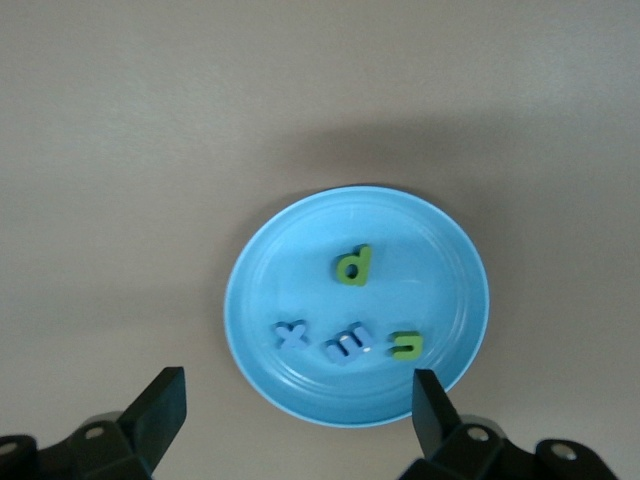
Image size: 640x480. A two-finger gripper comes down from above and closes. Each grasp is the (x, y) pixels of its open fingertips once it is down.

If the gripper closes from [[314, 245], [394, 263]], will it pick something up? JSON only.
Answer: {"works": true}

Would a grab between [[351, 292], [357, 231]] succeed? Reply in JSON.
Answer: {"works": true}

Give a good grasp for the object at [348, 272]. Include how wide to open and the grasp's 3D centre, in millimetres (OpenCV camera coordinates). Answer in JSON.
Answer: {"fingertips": [[324, 254], [381, 267]], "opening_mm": 47, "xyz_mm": [23, 13, 305]}

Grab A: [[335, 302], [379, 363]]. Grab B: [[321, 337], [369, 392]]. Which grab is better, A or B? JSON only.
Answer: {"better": "A", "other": "blocked"}

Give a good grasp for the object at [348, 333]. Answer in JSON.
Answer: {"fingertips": [[331, 318], [365, 360]]}

